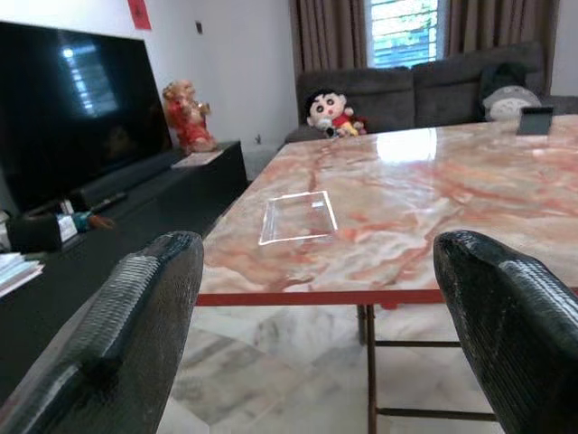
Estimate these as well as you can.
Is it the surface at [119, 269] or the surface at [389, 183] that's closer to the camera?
surface at [119, 269]
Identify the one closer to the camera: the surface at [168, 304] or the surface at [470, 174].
surface at [168, 304]
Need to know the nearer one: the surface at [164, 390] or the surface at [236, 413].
surface at [164, 390]
